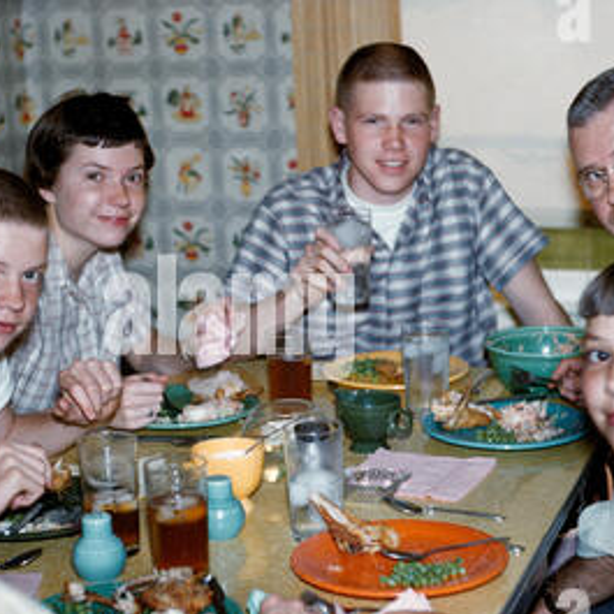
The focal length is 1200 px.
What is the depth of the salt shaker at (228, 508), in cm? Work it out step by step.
Edges: (224, 475), (227, 540)
Physical size ≈ 10.0 cm
Size in the image = sqrt((227 - 224)^2 + (540 - 475)^2) = 65 px
Distance = focal length * physical size / size in the image = 1200 * 10.0 / 65 = 184.6 cm
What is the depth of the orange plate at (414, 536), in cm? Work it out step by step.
Edges: (290, 565), (509, 553)
Physical size ≈ 31.1 cm
Size in the image = sqrt((509 - 290)^2 + (565 - 553)^2) = 219 px
Distance = focal length * physical size / size in the image = 1200 * 31.1 / 219 = 170.4 cm
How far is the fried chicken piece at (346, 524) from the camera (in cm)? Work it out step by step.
Edges: (310, 500), (400, 543)
Physical size ≈ 14.5 cm
Size in the image = sqrt((400 - 310)^2 + (543 - 500)^2) = 100 px
Distance = focal length * physical size / size in the image = 1200 * 14.5 / 100 = 174.0 cm
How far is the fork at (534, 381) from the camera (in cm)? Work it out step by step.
Edges: (512, 384), (556, 386)
Physical size ≈ 9.3 cm
Size in the image = sqrt((556 - 512)^2 + (386 - 384)^2) = 44 px
Distance = focal length * physical size / size in the image = 1200 * 9.3 / 44 = 253.6 cm
